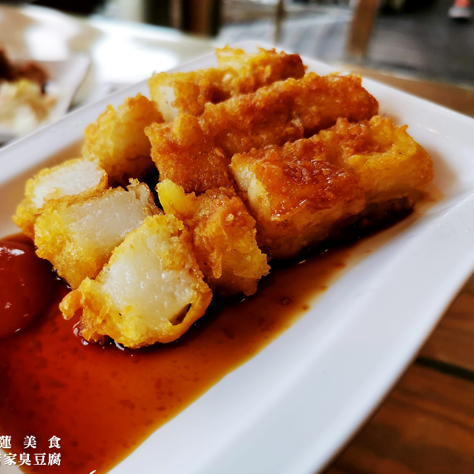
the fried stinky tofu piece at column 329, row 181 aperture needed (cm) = 3.0
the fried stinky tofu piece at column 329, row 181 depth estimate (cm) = 16.9
